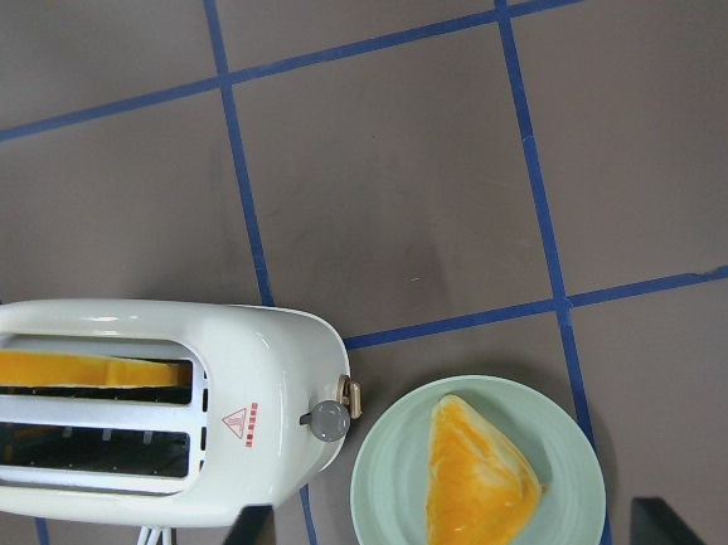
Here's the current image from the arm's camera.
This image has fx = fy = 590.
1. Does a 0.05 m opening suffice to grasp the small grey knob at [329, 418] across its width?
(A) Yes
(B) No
A
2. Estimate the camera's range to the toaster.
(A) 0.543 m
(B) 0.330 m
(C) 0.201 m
B
